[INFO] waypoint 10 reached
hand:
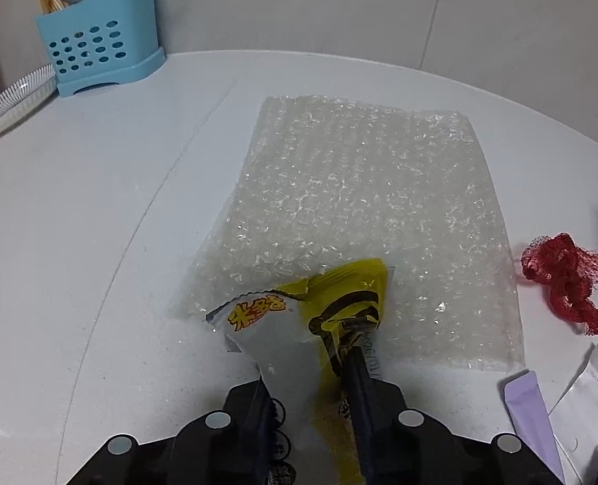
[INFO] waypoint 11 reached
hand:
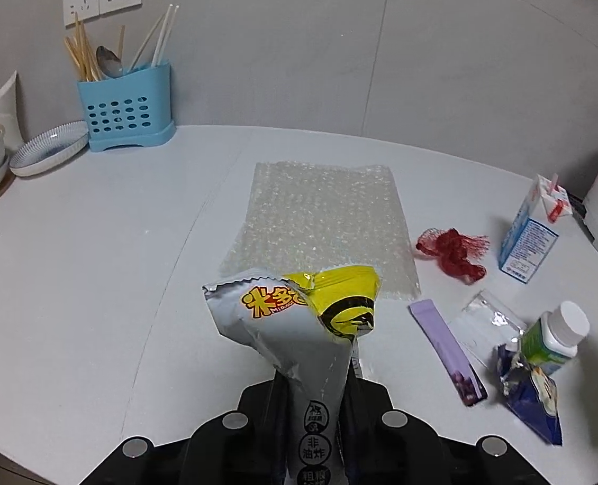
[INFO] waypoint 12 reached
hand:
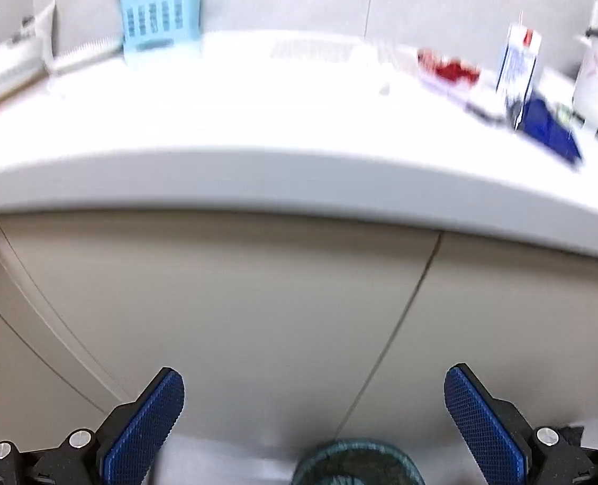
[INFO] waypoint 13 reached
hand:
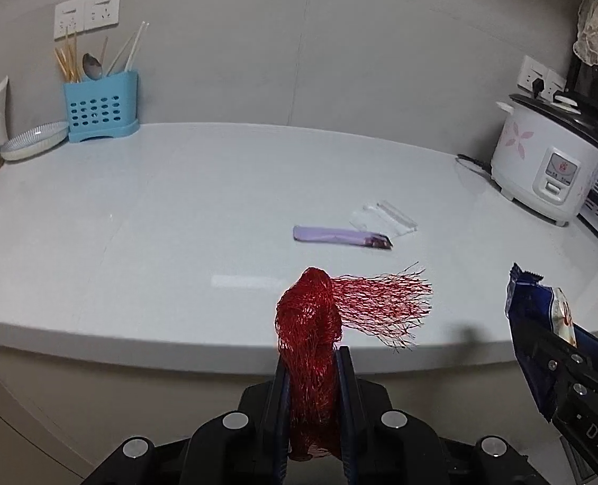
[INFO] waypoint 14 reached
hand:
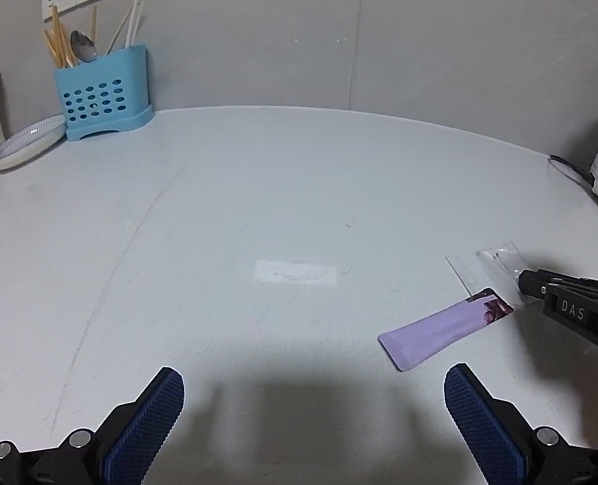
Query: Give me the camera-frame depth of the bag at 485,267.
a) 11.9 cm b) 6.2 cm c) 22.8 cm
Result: c
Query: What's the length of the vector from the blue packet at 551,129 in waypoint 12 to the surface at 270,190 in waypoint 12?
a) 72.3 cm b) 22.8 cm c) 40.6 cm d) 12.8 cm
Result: b
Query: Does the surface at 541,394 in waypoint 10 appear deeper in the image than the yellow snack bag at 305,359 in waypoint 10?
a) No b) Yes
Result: b
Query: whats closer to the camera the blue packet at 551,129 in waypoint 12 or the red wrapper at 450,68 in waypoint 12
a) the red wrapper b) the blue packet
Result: b
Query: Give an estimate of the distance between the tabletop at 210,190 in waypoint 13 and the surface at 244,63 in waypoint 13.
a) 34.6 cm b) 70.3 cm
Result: a
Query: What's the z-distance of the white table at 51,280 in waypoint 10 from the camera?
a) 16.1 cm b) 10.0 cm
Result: a
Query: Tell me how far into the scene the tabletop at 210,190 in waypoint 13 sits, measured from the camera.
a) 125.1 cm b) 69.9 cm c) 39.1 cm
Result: c
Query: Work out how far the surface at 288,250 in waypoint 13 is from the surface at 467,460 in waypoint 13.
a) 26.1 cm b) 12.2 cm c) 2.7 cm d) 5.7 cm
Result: a
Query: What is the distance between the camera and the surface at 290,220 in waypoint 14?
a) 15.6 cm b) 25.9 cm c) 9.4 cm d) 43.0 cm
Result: b
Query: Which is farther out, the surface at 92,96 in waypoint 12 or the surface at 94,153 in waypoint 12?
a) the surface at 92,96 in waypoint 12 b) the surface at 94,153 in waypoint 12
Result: a
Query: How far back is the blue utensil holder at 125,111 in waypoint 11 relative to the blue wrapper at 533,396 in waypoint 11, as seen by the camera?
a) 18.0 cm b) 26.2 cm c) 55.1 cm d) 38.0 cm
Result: b
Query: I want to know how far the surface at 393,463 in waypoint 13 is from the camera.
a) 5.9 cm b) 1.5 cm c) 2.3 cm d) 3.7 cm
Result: a
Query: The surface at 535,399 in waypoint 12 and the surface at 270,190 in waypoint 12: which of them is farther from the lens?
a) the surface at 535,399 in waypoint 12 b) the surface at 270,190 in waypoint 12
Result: a
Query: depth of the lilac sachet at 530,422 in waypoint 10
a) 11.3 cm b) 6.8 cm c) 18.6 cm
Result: a
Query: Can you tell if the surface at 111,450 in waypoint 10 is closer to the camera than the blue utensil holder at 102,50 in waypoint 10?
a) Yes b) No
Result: a
